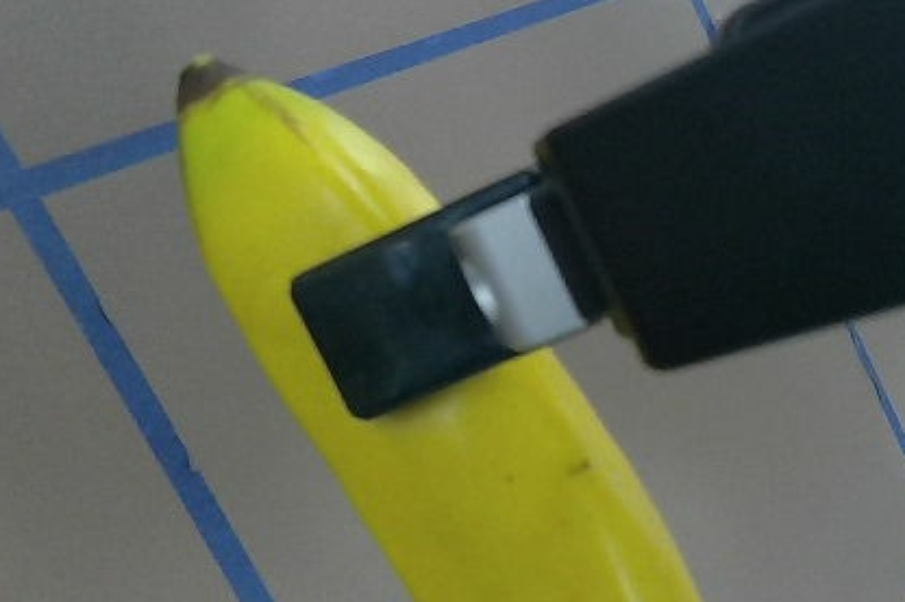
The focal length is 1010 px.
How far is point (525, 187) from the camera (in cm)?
11.4
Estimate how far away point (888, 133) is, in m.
0.085
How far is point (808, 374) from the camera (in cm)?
58.5
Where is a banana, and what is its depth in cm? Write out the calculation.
Location: (527, 542)
Endpoints: (357, 508), (575, 390)
Size in pixels = √((575 - 357)² + (508 - 390)²) = 248 px
Real size ≈ 3.7 cm
Depth = focal length × real size / size in pixels = 1010 × 3.7 / 248 = 15.1 cm
